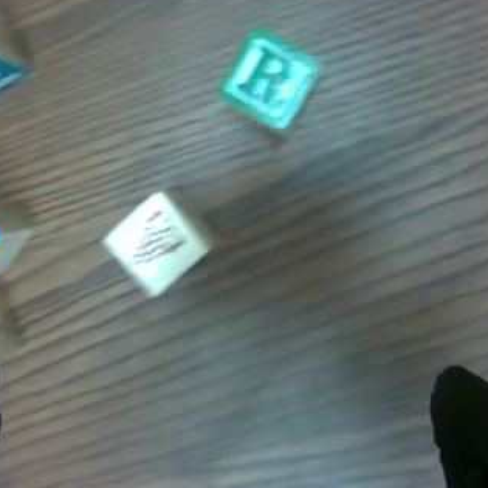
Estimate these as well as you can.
Hooking the pale line-marked cube @ (157, 242) and towing it rightward across the picture would take it which way, away from the centre or toward the centre?
A. toward the centre
B. away from the centre
A
If you counted objects on each side of the photo's vertical midline, which side's count, right or left, would include the pale line-marked cube @ (157, 242)?
A. left
B. right
A
